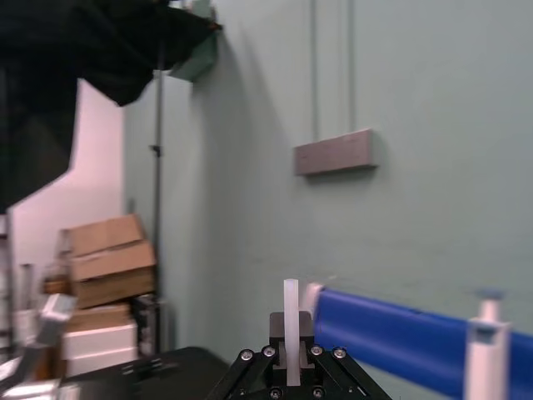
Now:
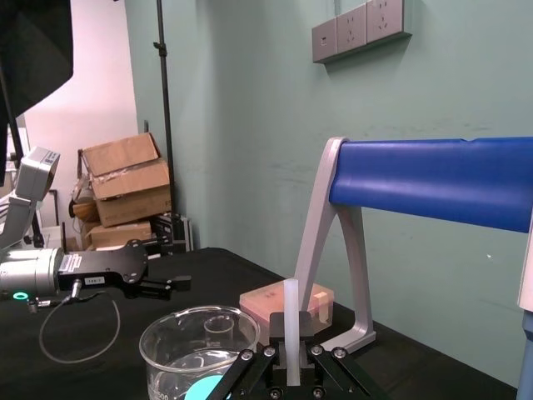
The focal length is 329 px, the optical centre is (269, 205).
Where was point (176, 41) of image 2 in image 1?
[168, 132]
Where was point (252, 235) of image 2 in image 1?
[233, 325]
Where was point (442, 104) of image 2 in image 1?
[406, 226]
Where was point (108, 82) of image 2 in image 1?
[98, 160]
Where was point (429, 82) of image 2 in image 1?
[394, 206]
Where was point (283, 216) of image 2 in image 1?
[264, 309]
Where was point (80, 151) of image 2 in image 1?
[64, 230]
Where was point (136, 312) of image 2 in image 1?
out of view
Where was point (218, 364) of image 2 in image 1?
out of view
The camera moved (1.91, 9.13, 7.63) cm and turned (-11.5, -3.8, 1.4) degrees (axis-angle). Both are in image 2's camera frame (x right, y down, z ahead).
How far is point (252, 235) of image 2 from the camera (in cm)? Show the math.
Same point in image 1: (233, 325)
Lens distortion: small
With the camera's turn undone = (233, 325) rotated by (11.5, 3.8, -1.4) degrees = (258, 255)
Parallax in y = 255 − 235 = 20 px
Pixels from centre = 255 − 205 = 50 px
Depth = (focal length × move down − pixels from centre × move ahead) / parallax = (329 × 9.13 − 50 × 7.63) / 20 = (3003.77 − 381.5) / 20 = 2622.27 / 20 = 131.1 cm
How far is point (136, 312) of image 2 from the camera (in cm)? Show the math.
Same point in image 1: out of view, so can't triangulate
Depth by eye ≈ 54.2 cm
